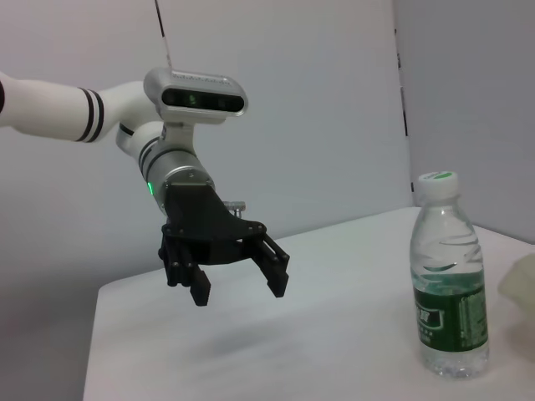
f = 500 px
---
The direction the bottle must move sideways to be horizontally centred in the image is left.
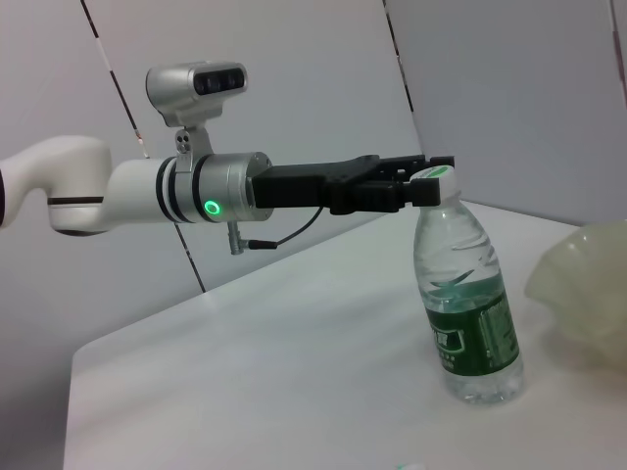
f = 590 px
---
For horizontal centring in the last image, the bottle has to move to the left.
